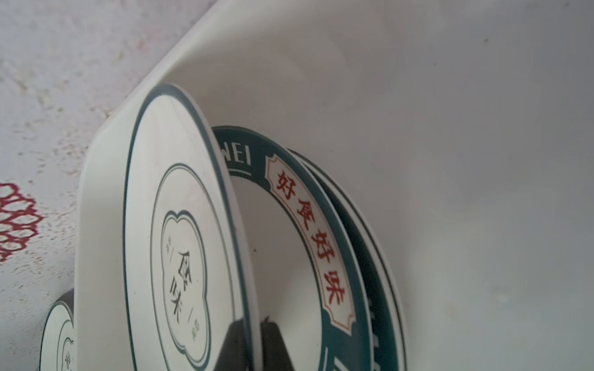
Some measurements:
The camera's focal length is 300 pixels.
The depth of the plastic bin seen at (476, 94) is 0.127 meters.
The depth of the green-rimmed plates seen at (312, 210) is 0.127 meters.
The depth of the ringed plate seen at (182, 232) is 0.143 meters.
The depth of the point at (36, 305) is 0.374 meters.
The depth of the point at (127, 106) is 0.169 meters.
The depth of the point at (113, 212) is 0.222 meters.
